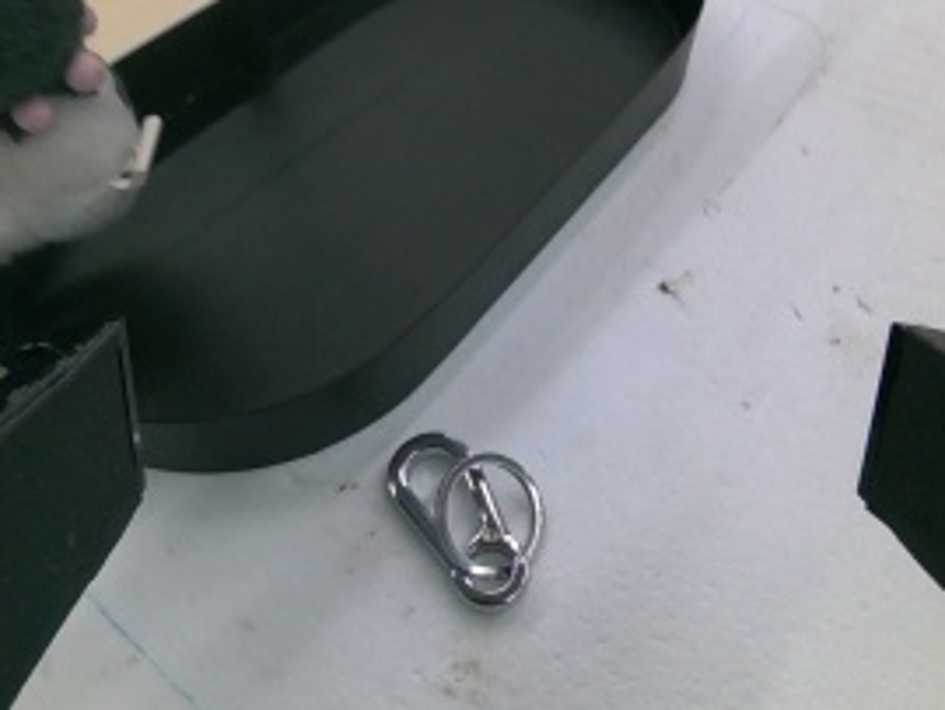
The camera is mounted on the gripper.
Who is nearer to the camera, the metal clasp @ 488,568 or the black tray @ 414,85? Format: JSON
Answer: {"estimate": "metal clasp"}
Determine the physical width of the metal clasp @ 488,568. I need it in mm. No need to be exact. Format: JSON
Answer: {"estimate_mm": 31}
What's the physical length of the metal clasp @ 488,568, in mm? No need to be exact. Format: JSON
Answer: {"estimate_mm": 45}
